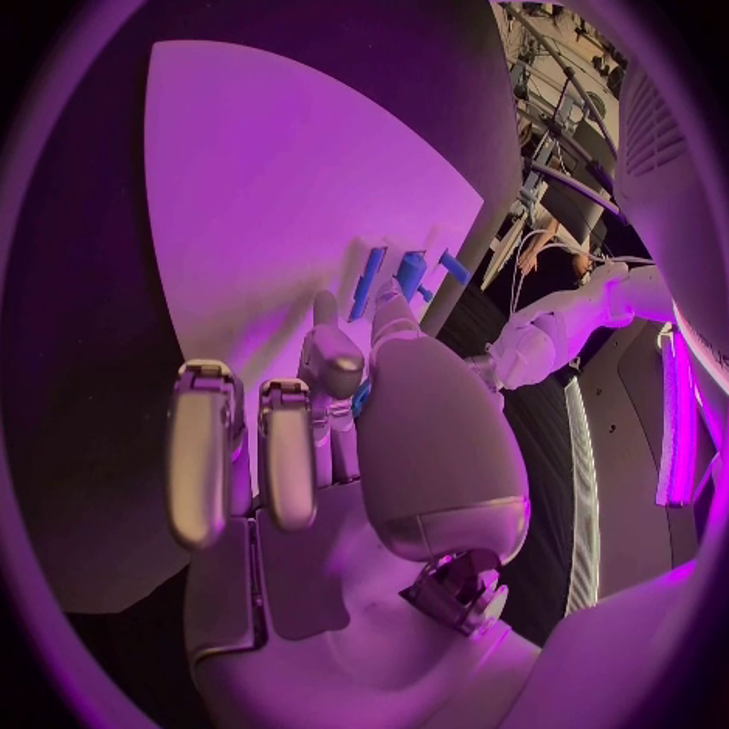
The image puts the spot at (301, 162) at a depth of 7.0 cm.
The z-distance from the camera to the spot at (272, 171) is 6.4 cm.
The camera depth at the spot at (208, 301) is 7.6 cm.
The camera depth at the spot at (447, 135) is 11.9 cm.
The camera is separated from the spot at (253, 151) by 5.4 cm.
The spot at (205, 177) has a depth from the camera of 4.7 cm.
From the look of it, the spot at (517, 405) is 147.8 cm from the camera.
